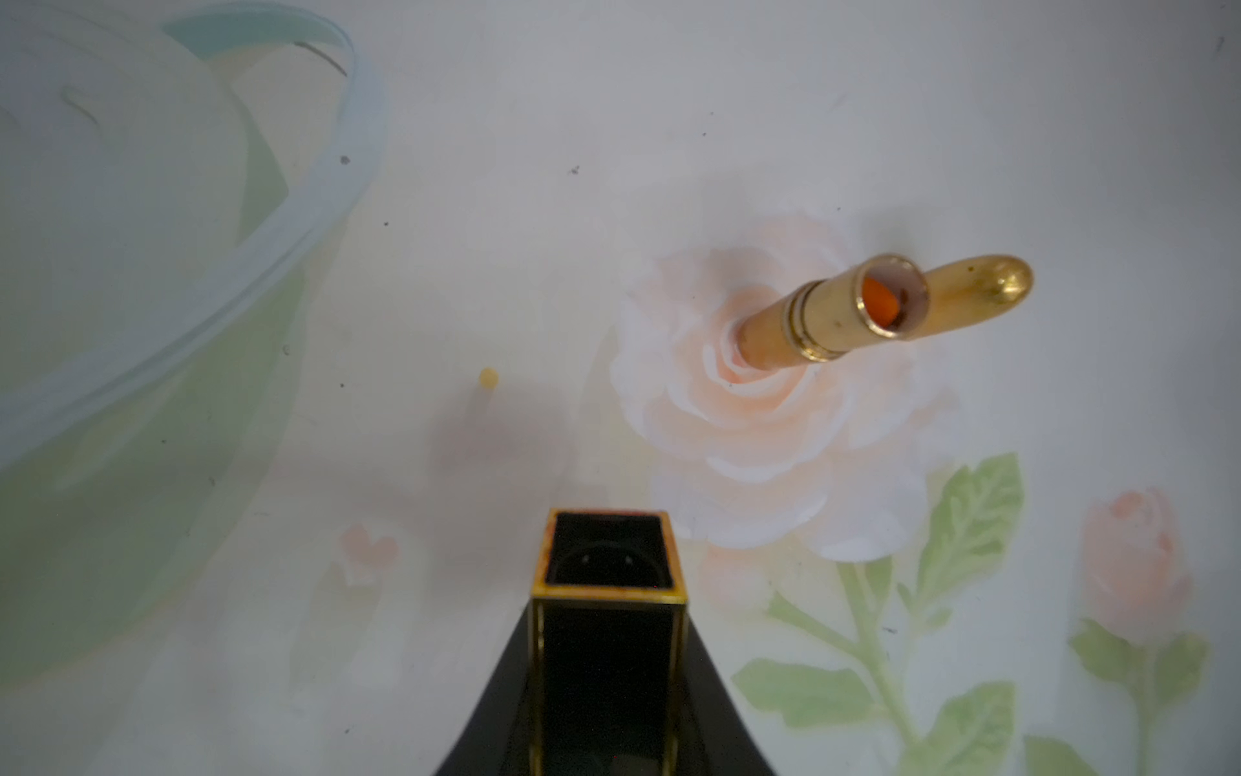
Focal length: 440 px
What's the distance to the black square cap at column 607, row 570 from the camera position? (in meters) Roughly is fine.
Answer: About 0.07 m.
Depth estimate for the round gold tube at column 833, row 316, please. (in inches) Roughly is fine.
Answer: About 4 in.
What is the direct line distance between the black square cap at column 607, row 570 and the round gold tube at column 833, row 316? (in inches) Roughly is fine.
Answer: About 3 in.
